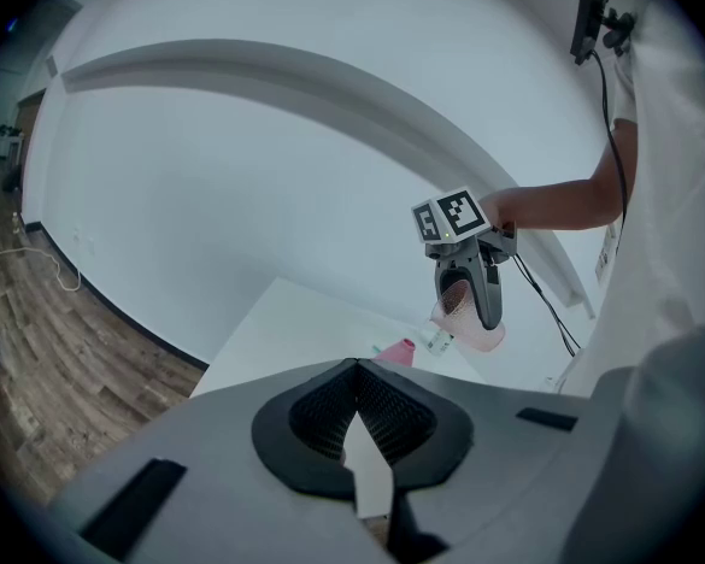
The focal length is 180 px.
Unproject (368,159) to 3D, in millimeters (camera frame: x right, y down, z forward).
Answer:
(55, -443, 577)

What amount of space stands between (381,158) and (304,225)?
379 mm

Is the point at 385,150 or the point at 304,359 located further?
the point at 385,150

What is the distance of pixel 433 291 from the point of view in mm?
773

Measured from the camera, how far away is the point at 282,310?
45.5 cm

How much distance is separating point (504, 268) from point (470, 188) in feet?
1.523

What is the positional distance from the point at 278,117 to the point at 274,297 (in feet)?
2.101

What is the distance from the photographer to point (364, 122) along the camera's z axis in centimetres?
52.8

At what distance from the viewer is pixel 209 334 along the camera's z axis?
741 millimetres

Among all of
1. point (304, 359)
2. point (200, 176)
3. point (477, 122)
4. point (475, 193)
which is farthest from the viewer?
point (475, 193)

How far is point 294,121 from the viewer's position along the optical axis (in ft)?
1.652

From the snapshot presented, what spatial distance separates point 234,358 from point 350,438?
22.0 cm

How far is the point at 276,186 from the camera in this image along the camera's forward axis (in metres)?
0.576

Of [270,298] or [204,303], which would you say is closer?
[270,298]

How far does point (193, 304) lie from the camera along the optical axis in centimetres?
68.7

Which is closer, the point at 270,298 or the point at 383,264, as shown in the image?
the point at 270,298

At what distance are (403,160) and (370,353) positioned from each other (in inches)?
26.33

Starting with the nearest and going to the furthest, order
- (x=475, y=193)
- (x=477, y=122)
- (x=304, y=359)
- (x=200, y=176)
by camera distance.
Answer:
(x=304, y=359)
(x=477, y=122)
(x=200, y=176)
(x=475, y=193)

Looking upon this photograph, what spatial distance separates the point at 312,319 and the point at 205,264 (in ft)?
1.820

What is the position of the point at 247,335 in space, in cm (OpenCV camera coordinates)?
(-20.3, 10.6, 32.1)

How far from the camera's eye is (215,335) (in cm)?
74.6

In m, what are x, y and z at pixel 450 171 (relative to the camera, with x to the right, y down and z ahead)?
(0.397, -0.447, 0.612)

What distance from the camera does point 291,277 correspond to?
0.689 m
